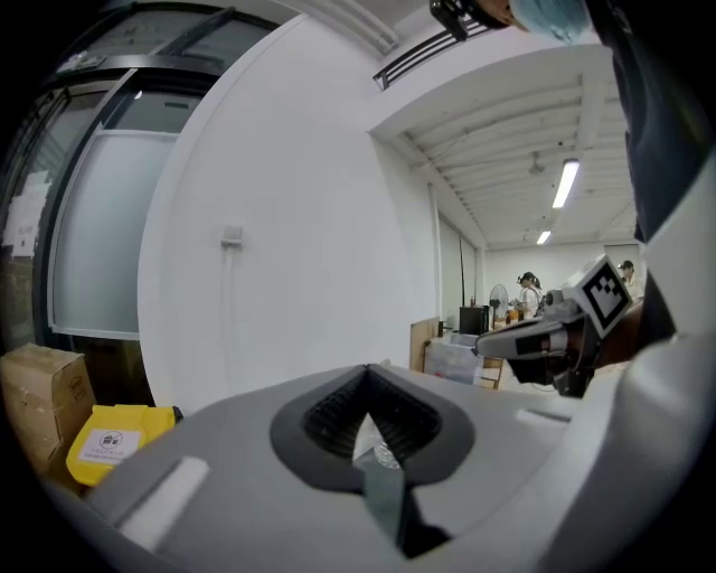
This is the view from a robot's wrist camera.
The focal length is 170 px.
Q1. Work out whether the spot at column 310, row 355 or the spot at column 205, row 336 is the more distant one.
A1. The spot at column 310, row 355 is further.

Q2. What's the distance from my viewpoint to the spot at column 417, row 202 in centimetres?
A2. Approximately 158.8 cm.

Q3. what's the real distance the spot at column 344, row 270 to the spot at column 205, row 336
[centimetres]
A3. Best guess: 74.9 cm.

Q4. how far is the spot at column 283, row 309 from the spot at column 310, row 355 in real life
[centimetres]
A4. Estimated: 27.8 cm.

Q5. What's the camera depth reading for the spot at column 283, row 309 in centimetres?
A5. The depth is 74.6 cm.

